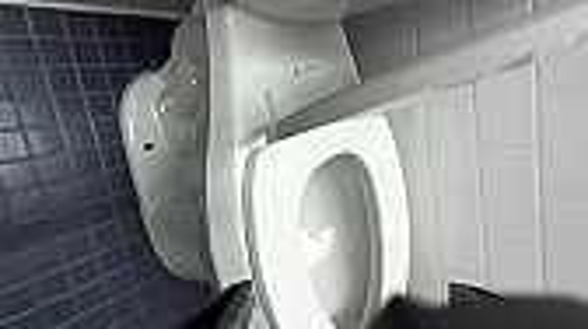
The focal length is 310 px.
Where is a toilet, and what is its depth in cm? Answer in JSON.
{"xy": [274, 211], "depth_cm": 36.1}
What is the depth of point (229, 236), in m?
0.355
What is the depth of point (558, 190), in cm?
45.4
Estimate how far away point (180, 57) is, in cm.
56.2
